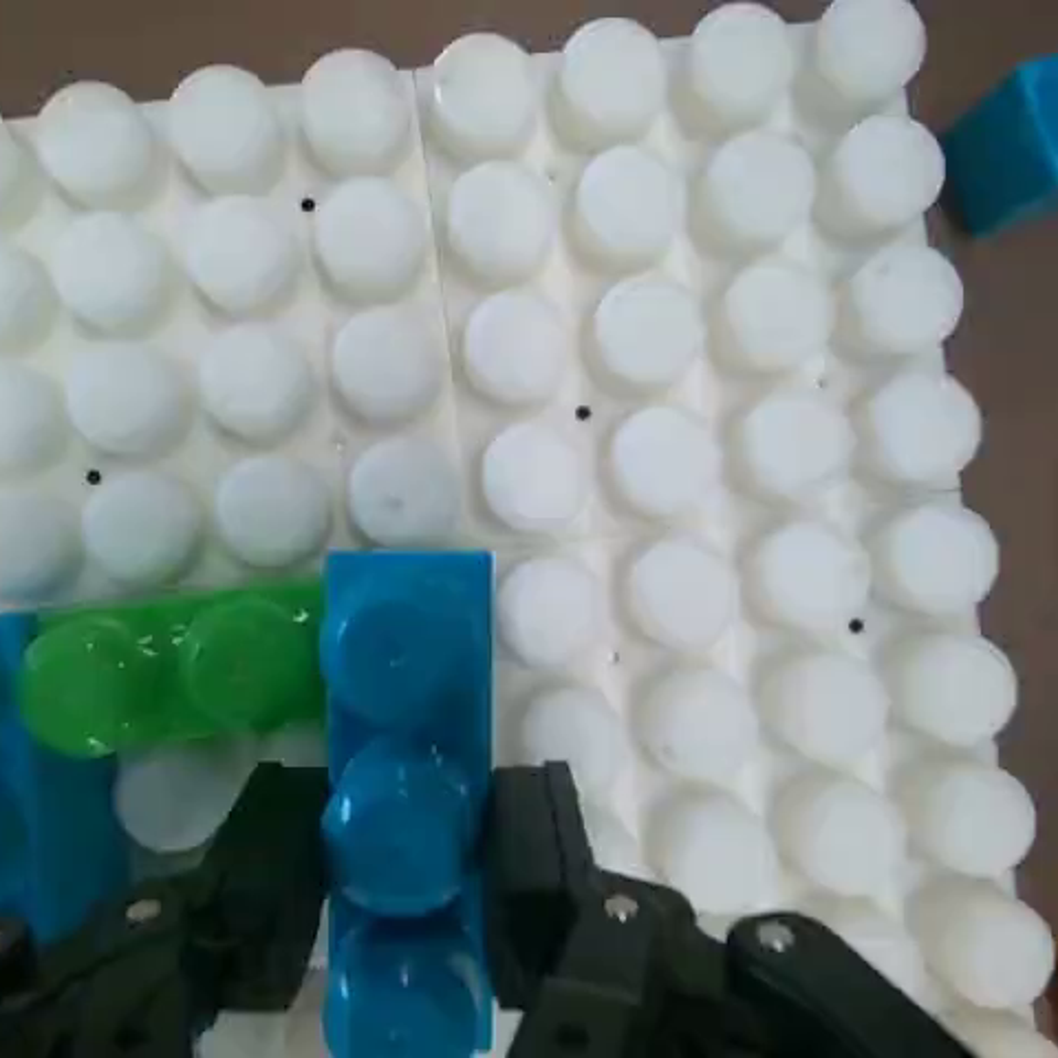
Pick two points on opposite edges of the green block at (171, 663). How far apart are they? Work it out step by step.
True size ≈ 2.8 cm
Endpoints: (164, 600), (181, 740)
Size in the image = √((181 - 164)² + (740 - 600)²) = 141 px
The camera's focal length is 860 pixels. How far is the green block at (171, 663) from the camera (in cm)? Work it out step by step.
Distance from the camera = focal length · true size / size in the image = 860 · 2.8 / 141 = 17.1 cm
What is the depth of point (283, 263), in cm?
20.3
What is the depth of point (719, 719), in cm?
20.1
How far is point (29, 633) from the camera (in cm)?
17.4
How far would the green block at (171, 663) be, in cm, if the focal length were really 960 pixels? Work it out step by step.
Distance from the camera = focal length · true size / size in the image = 960 · 2.8 / 141 = 19.1 cm
